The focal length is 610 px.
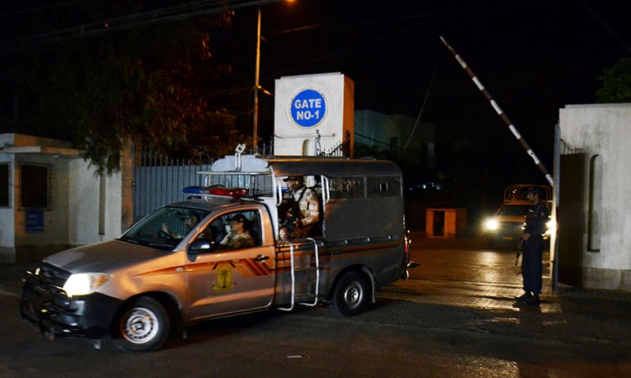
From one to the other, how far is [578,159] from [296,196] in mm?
5562

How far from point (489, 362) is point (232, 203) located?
143 inches

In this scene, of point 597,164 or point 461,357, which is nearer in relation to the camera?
point 461,357

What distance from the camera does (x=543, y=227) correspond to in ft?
30.8

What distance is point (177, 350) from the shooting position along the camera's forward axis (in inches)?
267

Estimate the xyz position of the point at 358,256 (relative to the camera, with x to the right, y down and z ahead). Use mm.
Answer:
(616, 966, 8672)

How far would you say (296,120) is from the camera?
1356 centimetres

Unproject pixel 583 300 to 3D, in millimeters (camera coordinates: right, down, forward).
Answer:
(4443, 1852, 10047)

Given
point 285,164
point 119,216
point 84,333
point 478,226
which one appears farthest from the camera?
point 478,226

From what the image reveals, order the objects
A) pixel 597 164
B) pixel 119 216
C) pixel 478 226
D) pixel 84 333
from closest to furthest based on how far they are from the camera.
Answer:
pixel 84 333 < pixel 597 164 < pixel 119 216 < pixel 478 226

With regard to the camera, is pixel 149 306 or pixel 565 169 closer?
pixel 149 306

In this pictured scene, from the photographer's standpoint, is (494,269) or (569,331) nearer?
(569,331)

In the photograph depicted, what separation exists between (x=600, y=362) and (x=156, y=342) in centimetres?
496

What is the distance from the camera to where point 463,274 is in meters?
13.0

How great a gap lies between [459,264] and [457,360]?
26.6 feet

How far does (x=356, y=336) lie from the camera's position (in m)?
7.69

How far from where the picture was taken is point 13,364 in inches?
244

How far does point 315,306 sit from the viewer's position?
943 centimetres

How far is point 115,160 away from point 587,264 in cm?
988

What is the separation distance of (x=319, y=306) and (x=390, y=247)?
1.46 m

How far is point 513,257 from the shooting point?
1591 cm

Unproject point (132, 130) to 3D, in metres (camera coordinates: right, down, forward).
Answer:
(-4.03, -1.29, 13.32)

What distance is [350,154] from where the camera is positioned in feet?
41.5
